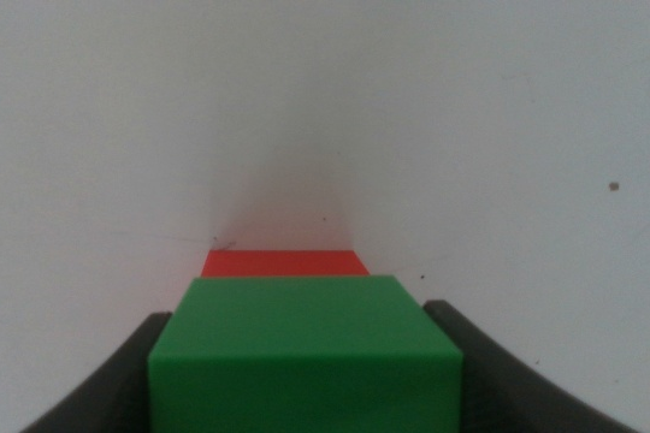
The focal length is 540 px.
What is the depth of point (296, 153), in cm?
16.3
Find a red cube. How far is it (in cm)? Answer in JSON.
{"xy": [284, 261], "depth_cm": 16.2}
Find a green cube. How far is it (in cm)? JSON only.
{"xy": [305, 354], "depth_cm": 9.5}
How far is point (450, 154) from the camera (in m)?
0.166
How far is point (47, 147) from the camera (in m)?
0.159
